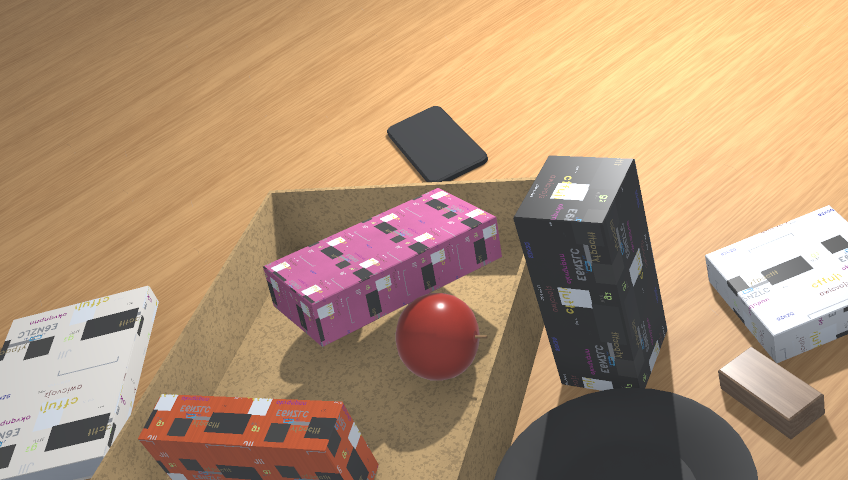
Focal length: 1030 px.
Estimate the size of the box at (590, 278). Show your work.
Physical span ≈ 19.0 cm
Edges: (567, 156), (612, 388)
Span in pixels = √((612 - 567)² + (388 - 156)²) = 236 px
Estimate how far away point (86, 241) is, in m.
1.23
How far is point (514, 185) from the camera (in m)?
0.95
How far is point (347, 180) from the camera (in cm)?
116.8
